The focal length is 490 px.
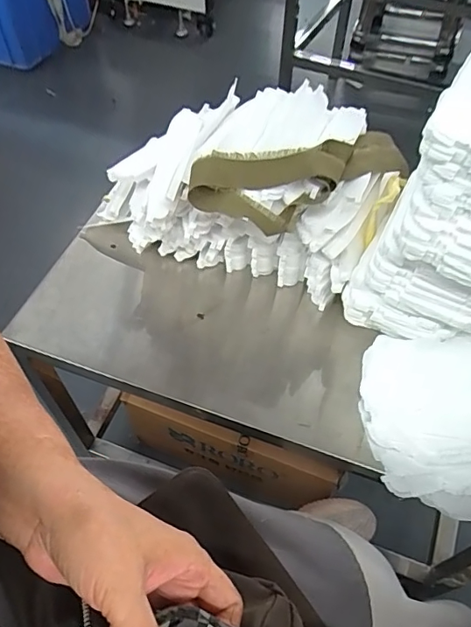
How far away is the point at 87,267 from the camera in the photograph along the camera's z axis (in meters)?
0.709

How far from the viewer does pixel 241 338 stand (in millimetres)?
654

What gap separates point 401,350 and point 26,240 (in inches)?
55.22

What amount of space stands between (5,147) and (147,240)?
4.228 ft

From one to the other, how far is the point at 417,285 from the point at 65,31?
1.950 m

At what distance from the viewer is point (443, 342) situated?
58.3 cm

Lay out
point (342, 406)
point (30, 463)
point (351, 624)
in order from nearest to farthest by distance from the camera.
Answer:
point (30, 463), point (351, 624), point (342, 406)

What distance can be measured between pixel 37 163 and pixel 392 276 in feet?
4.920

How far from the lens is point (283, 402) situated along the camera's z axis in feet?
1.901

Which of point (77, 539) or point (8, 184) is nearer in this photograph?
point (77, 539)

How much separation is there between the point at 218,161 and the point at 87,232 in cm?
27.4

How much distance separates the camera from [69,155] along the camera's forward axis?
1.756 metres

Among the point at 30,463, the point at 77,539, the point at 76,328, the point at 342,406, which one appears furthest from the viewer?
the point at 76,328

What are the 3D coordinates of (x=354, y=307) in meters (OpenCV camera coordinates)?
(0.142, -0.003, 0.608)

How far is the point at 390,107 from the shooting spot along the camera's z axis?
1.934 meters

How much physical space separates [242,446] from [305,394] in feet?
0.963

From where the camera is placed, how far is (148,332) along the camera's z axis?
640mm

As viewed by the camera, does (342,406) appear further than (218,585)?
Yes

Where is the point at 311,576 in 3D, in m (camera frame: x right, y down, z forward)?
(0.060, 0.207, 0.360)

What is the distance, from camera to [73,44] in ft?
6.595

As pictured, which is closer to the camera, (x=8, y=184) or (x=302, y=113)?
(x=302, y=113)

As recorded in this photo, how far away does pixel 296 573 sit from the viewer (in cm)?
36.1

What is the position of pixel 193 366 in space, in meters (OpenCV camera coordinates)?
(-0.054, 0.069, 0.606)
